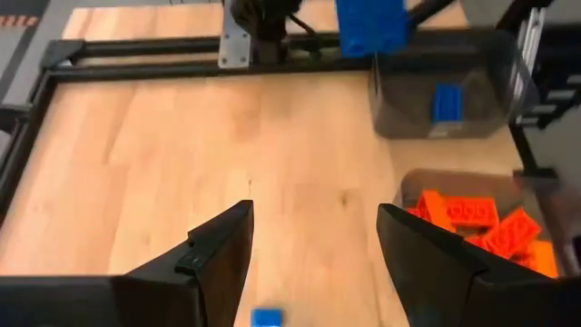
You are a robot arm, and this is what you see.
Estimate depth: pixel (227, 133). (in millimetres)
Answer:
444 mm
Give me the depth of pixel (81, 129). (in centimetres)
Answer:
45.3 cm
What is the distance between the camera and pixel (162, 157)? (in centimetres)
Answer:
43.0 cm
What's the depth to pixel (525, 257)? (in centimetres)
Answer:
33.5 cm
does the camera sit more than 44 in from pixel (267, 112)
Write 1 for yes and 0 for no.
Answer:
0
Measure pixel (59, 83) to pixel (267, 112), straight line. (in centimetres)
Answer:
36.0 cm
